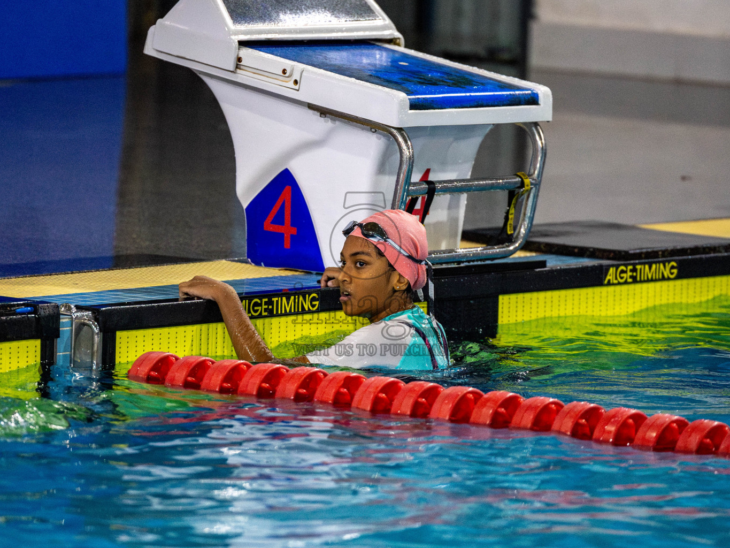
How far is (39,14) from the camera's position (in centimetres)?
2795

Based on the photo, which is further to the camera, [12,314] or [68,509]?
[12,314]

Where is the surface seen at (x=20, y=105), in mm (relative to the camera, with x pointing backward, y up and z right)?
(-24419, 1660, -3387)

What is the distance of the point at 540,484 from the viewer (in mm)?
7428

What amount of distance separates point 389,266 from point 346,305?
0.22 metres

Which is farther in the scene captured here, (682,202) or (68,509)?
(682,202)

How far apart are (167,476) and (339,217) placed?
4071mm

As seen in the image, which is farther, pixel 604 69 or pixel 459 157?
pixel 604 69

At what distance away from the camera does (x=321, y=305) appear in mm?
11141

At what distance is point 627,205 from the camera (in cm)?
1788

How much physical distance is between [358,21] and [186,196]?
5002 mm

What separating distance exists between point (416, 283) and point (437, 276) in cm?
255

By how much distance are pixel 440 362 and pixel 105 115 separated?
48.9 ft

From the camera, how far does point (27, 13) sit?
90.9 feet

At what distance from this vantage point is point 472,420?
873 centimetres

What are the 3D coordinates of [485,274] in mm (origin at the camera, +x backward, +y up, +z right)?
(-12099, -4, 587)

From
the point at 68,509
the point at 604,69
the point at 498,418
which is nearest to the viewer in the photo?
the point at 68,509

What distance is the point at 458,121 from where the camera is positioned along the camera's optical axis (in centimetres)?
1105

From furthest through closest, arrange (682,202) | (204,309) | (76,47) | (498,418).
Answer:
(76,47), (682,202), (204,309), (498,418)

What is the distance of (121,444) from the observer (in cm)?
796

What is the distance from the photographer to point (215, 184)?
18.3 metres

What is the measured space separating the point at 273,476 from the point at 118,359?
9.08 feet

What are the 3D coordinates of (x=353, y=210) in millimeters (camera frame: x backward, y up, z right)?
(-11258, 290, -51)
